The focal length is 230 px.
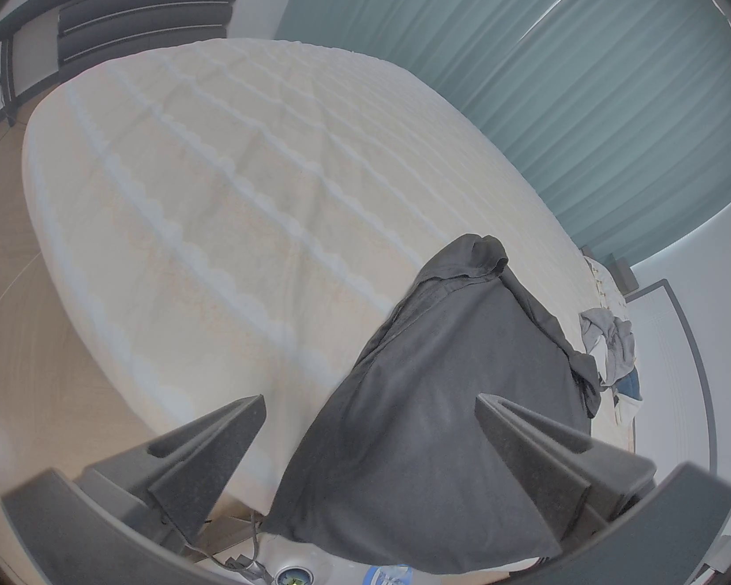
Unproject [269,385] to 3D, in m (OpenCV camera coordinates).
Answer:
(-0.060, 0.058, 0.132)

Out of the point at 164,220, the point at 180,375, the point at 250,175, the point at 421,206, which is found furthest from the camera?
the point at 421,206

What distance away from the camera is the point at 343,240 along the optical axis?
20.6 cm

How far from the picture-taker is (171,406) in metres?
0.10

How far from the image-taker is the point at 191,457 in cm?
4.5

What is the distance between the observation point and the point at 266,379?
0.13m

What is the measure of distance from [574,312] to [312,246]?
27.50 inches

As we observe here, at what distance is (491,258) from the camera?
0.28m

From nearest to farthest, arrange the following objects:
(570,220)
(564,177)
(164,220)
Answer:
(164,220) → (564,177) → (570,220)

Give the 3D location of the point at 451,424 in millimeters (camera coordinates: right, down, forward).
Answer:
(74, 115, 175)

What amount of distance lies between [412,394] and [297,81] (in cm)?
48.0

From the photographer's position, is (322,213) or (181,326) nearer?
(181,326)

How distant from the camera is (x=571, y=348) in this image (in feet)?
1.19

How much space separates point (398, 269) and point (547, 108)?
159.1 centimetres

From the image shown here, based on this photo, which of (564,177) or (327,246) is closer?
(327,246)

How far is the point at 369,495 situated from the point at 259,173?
0.28 meters

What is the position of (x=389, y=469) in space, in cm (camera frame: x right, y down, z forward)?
(1.6, 12.6, 13.8)

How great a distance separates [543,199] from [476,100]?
77.9 centimetres

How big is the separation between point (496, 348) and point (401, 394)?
0.15 m

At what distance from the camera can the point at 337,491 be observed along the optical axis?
0.12 m

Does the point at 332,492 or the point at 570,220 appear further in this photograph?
the point at 570,220

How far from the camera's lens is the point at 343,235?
209 mm

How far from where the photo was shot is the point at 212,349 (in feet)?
0.40
